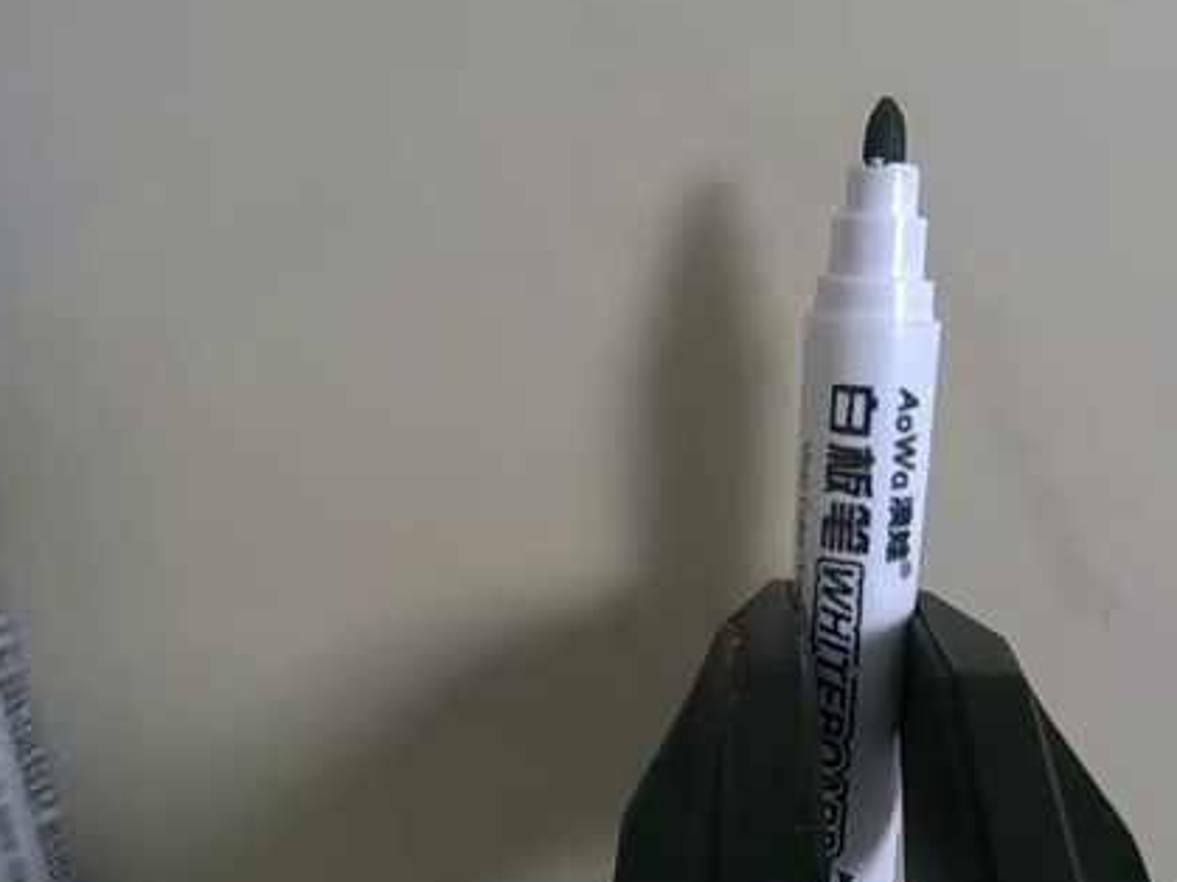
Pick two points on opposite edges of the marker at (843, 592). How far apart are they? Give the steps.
True size: about 1.2 cm
Edges: (795, 589), (913, 598)
Size in pixels = sqrt((913 - 795)^2 + (598 - 589)^2) = 118 px
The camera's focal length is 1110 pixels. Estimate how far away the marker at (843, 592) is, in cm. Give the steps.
Distance = focal length * true size / size in pixels = 1110 * 1.2 / 118 = 11.3 cm
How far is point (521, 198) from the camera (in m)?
0.128
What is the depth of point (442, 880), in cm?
14.8
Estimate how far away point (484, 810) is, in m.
0.146
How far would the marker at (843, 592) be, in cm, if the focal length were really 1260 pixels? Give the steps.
Distance = focal length * true size / size in pixels = 1260 * 1.2 / 118 = 12.8 cm
